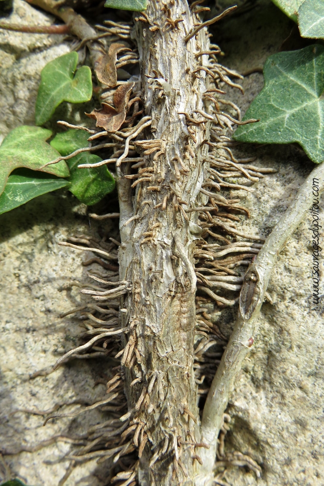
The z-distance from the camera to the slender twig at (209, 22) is 0.13 metres.
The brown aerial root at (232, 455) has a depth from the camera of 0.15 metres.
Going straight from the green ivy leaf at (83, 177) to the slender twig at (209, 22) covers 0.07 metres.
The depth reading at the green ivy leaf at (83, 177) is 0.14 metres.
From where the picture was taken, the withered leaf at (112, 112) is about 0.14 metres away.
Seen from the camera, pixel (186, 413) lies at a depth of 0.13 metres.
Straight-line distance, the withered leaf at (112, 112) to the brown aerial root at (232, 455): 0.13 metres.
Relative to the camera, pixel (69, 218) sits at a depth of 0.15 metres.
